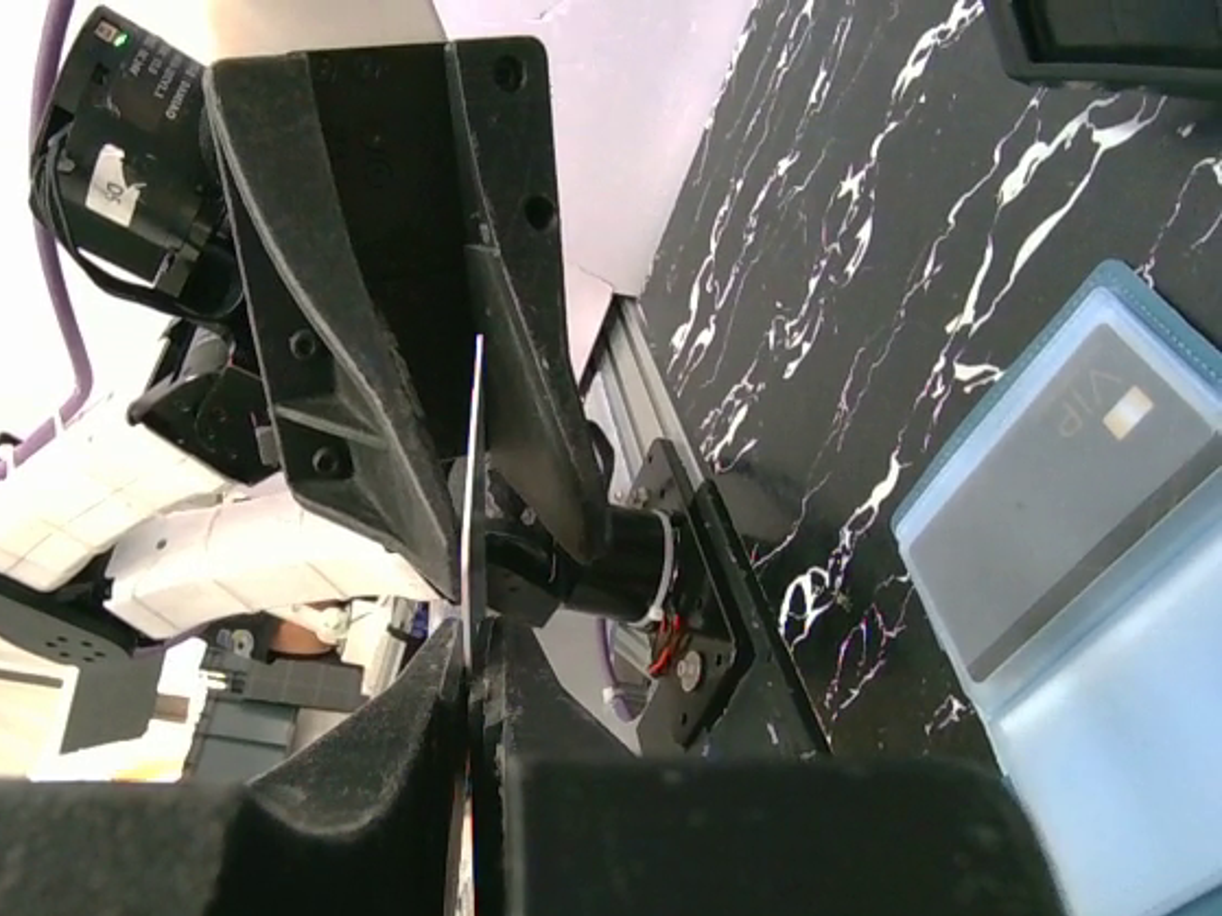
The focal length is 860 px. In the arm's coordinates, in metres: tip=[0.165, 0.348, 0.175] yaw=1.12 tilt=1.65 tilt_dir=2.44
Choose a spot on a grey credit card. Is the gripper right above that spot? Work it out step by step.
Grey credit card: pixel (1107, 449)
Going straight down, the gripper lands at: (1163, 786)
Offset right in the image ≈ 0.044 m (as if seen from straight overhead; perspective puts the point's pixel left of the landing spot)
Offset up in the image ≈ 0.066 m
Image right, in the arm's axes = (cos(yaw), sin(yaw)) = (cos(1.12), sin(1.12)) = (0.436, 0.900)
Image up, in the arm's axes = (-sin(yaw), cos(yaw)) = (-0.900, 0.436)
Move = offset right × image right + offset up × image up = 0.044 × (0.436, 0.900) + 0.066 × (-0.900, 0.436) = (-0.040, 0.068) m
Goal = tip + move = (0.165, 0.348) + (-0.040, 0.068) = (0.125, 0.416) m
Length of the move = √((-0.040)² + 0.068²) = 0.079 m
Lined up (within 0.02 m)? 0.079 ≥ 0.02, so no
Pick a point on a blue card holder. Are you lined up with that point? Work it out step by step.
Blue card holder: pixel (1059, 536)
Going straight down, the gripper lands at: (1163, 786)
Offset right in the image ≈ 0.021 m (as if seen from straight overhead; perspective puts the point's pixel left of the landing spot)
Offset up in the image ≈ 0.060 m
Image right, in the arm's axes = (cos(yaw), sin(yaw)) = (cos(1.12), sin(1.12)) = (0.436, 0.900)
Image up, in the arm's axes = (-sin(yaw), cos(yaw)) = (-0.900, 0.436)
Move = offset right × image right + offset up × image up = 0.021 × (0.436, 0.900) + 0.060 × (-0.900, 0.436) = (-0.045, 0.045) m
Goal = tip + move = (0.165, 0.348) + (-0.045, 0.045) = (0.120, 0.393) m
Length of the move = √((-0.045)² + 0.045²) = 0.064 m
Lined up (within 0.02 m)? 0.064 ≥ 0.02, so no
